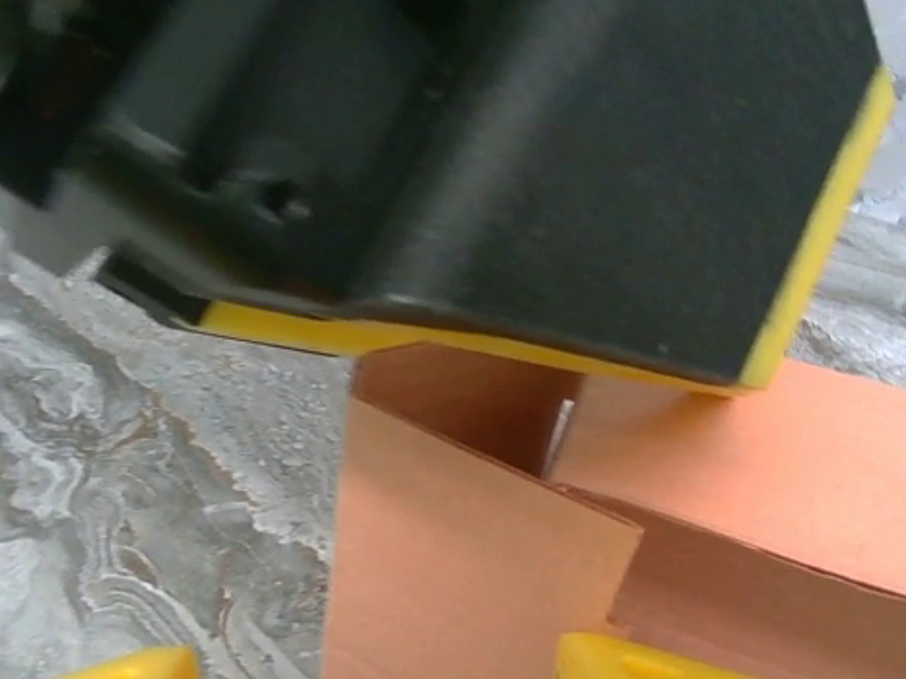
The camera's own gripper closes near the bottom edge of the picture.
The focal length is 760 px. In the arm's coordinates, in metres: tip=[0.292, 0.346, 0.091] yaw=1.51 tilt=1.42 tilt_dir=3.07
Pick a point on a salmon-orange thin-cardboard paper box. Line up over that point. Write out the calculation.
Salmon-orange thin-cardboard paper box: at (811, 513)
Spot straight below the gripper: (375, 675)
Error right in the picture: about 0.046 m
Error up in the picture: about 0.003 m
Picture right, in the arm's axes = (cos(yaw), sin(yaw)) = (cos(1.51), sin(1.51)) = (0.061, 0.998)
Picture up, in the arm's axes = (-sin(yaw), cos(yaw)) = (-0.998, 0.061)
Move = error right * picture right + error up * picture up = 0.046 * (0.061, 0.998) + 0.003 * (-0.998, 0.061) = (0.000, 0.046) m
Goal = tip + move = (0.292, 0.346) + (0.000, 0.046) = (0.292, 0.392) m
Length of the move = sqrt(0.000^2 + 0.046^2) = 0.046 m
Lined up before the move (within 0.02 m)? 0.046 >= 0.02, so no
